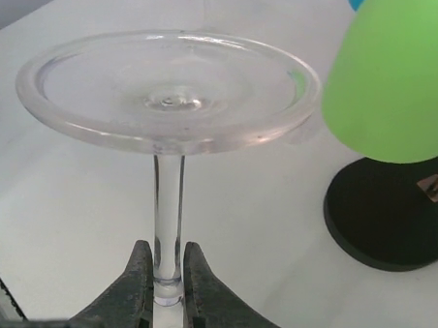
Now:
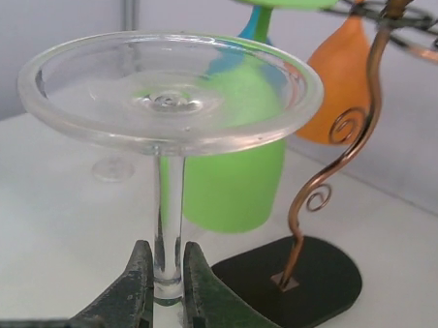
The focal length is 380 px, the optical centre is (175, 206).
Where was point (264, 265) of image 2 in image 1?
[407, 167]
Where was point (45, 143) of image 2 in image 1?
[127, 17]
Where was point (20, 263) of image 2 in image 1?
[122, 170]
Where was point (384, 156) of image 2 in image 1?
out of view
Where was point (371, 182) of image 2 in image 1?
out of view
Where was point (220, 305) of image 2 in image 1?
on the gripper
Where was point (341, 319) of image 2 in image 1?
out of view
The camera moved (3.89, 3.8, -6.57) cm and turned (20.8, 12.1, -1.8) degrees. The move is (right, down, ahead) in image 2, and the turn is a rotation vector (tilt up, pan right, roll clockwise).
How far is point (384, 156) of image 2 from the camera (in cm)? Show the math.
In image 1: out of view, so can't triangulate
Estimated depth ≈ 67.3 cm
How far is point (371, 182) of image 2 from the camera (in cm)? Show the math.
In image 1: out of view, so can't triangulate
Estimated depth ≈ 70.7 cm
